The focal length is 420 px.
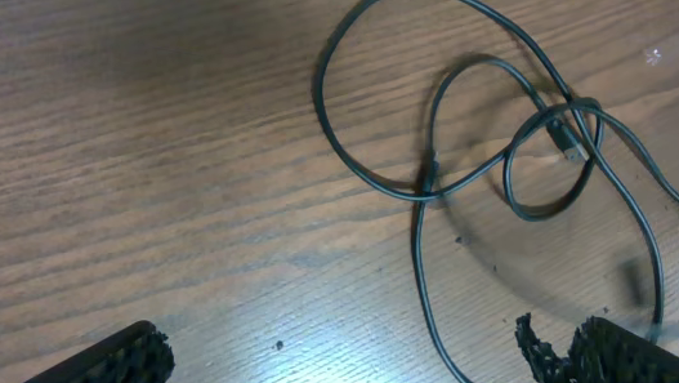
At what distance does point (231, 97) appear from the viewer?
0.801 ft

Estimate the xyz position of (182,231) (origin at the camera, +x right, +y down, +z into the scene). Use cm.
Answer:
(-8.6, 2.2, 23.6)

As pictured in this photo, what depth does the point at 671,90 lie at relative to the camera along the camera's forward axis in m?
0.31

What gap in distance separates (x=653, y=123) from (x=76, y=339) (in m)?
0.41

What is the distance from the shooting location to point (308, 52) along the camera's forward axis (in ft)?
0.83

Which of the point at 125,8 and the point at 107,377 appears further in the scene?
the point at 125,8

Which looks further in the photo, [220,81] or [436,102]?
[436,102]

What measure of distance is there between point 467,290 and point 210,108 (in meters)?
0.19

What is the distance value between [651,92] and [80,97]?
0.39 metres

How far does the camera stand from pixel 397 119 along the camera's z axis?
26.4 centimetres

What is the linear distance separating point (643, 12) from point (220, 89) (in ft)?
1.05

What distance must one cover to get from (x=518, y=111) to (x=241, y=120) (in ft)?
0.60

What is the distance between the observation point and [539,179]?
11.12 inches

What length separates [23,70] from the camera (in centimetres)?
22.5

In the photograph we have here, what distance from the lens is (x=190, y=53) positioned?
24.1 cm

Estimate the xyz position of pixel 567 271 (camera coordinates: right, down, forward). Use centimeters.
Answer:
(16.2, 5.7, 28.4)

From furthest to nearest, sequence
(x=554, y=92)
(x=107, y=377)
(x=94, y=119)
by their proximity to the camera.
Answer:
(x=554, y=92) > (x=94, y=119) > (x=107, y=377)

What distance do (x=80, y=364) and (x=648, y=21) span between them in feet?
1.33

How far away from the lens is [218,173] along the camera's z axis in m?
0.24

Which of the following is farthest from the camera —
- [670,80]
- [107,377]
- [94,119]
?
[670,80]

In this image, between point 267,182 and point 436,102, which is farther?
point 436,102

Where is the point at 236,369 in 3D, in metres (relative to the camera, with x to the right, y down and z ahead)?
(-0.057, 0.100, 0.238)

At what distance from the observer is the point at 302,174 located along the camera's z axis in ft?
0.82
